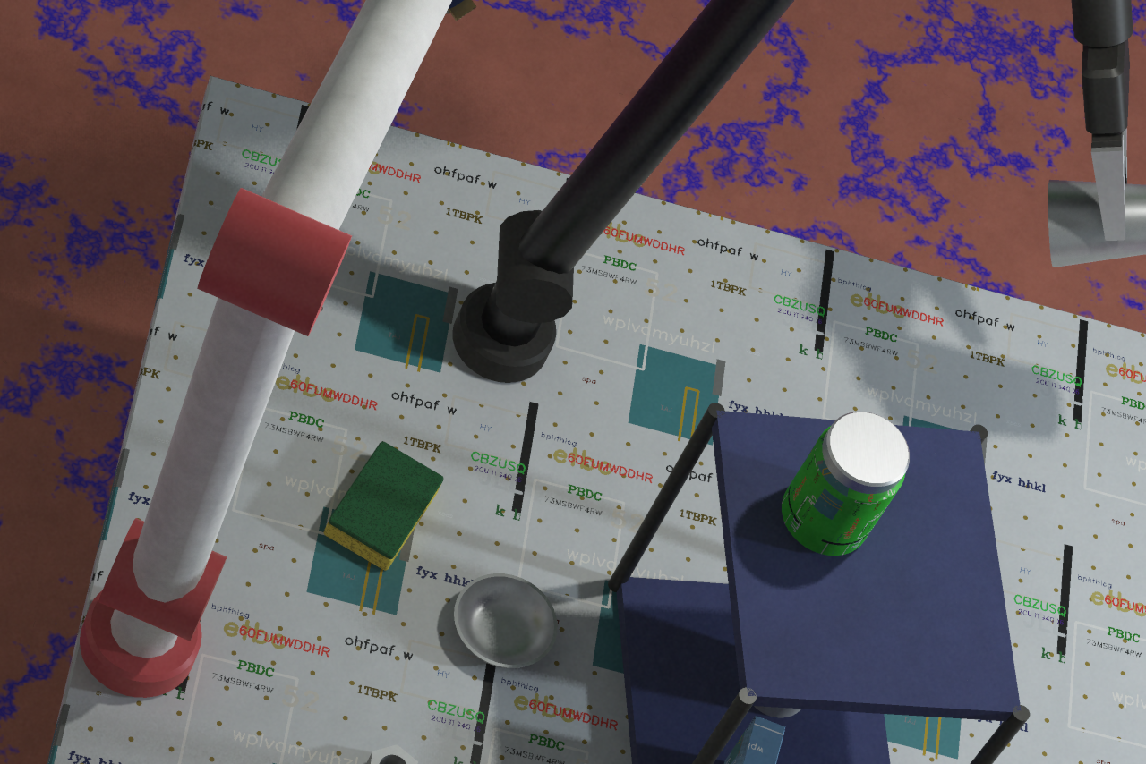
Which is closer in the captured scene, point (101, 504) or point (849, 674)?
point (849, 674)

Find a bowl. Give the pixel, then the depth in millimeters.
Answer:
(505, 621), 3330 millimeters

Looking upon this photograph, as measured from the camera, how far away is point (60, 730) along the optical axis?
316.8 centimetres

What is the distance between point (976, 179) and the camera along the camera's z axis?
4596 mm

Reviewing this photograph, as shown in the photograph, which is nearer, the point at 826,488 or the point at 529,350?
the point at 826,488

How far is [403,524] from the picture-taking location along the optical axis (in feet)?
10.916

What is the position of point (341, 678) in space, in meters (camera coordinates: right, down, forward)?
(-0.191, 0.245, 3.263)

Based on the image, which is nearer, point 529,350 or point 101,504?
point 529,350

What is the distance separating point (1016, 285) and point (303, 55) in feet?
2.809

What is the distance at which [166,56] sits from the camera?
4372 millimetres

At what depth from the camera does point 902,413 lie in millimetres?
3564

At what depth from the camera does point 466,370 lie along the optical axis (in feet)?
11.350

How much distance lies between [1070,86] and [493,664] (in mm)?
1679

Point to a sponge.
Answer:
(383, 505)

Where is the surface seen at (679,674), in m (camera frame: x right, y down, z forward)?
(0.090, 0.247, 3.335)

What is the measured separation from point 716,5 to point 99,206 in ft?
4.360

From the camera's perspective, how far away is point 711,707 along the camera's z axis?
3327 mm

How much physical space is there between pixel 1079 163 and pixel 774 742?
1590mm

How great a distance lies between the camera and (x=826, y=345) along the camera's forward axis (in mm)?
3581
